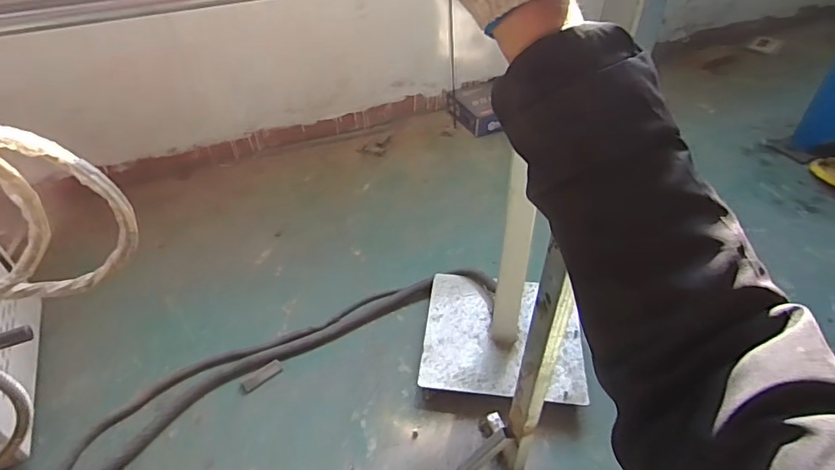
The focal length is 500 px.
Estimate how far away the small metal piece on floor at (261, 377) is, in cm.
123.8
